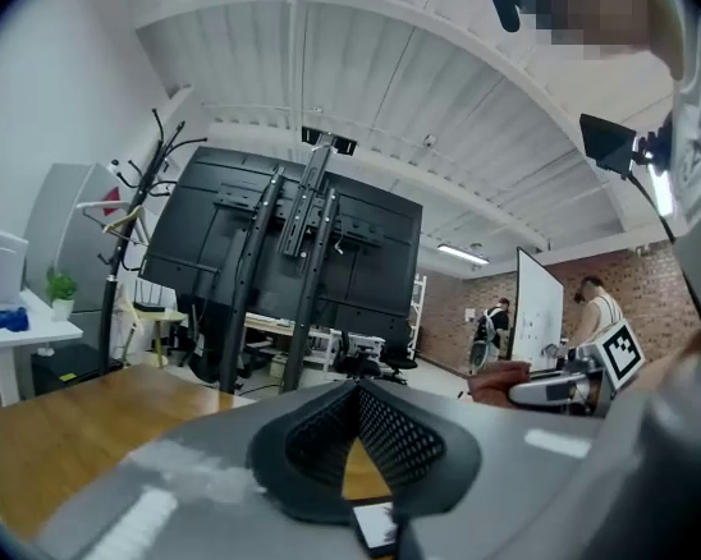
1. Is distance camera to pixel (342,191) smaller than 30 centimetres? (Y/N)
N
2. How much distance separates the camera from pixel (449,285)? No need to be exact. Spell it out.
four hundred fifty-three centimetres
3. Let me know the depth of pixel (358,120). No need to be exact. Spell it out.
one hundred sixty centimetres
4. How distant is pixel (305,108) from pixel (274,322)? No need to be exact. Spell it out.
two hundred thirty-five centimetres
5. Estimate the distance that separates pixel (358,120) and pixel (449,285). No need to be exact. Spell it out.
four hundred sixteen centimetres
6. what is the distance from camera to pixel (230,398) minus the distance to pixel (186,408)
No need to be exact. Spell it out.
thirteen centimetres
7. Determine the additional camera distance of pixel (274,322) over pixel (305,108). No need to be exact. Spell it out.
sixty-two centimetres
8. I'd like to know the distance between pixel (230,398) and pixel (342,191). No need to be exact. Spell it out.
eighty-eight centimetres
